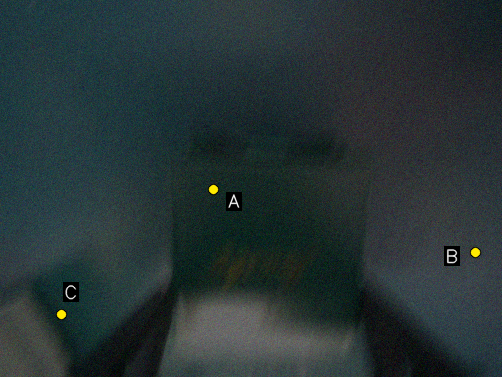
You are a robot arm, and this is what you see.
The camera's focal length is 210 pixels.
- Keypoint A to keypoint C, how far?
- 12.1 cm
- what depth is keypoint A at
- 8.1 cm
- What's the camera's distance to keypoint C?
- 12.5 cm
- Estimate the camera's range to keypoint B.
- 10.3 cm
